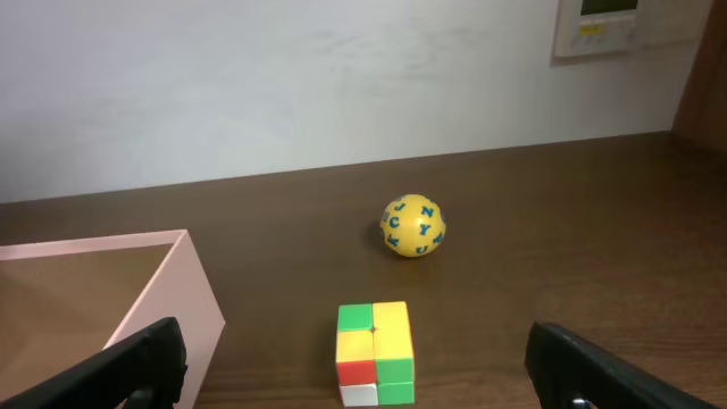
Looking at the ball, would the colour cube @ (375, 350) have to come closer to the camera or go farther from it to end up there?
A. closer
B. farther
=> B
Is the gripper opening of 1.3 inches too narrow to fit around the ball?
A. Yes
B. No
=> A
From the colour cube @ (375, 350), is the ball down or up in the frame?
A. down
B. up
=> B
